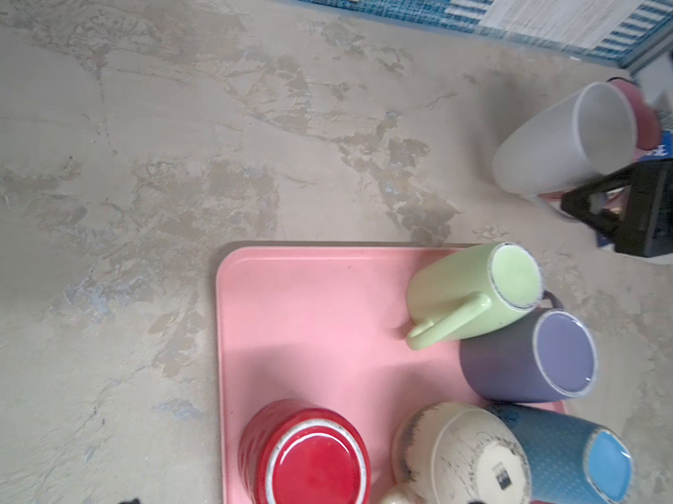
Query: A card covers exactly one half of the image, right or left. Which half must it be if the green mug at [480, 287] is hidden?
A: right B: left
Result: A
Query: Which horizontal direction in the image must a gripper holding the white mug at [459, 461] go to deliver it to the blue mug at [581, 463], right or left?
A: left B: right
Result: B
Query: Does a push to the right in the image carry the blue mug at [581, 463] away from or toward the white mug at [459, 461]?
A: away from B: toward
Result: A
